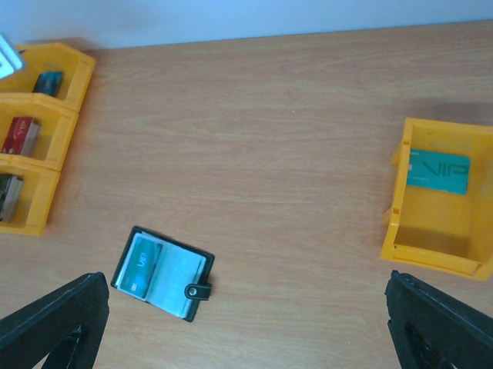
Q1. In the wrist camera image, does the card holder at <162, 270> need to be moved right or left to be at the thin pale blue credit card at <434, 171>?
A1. right

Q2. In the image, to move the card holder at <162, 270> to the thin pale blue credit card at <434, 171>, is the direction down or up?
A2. up

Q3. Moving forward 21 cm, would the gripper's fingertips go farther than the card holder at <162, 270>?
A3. no

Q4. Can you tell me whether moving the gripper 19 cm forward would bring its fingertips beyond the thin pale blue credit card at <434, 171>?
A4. no

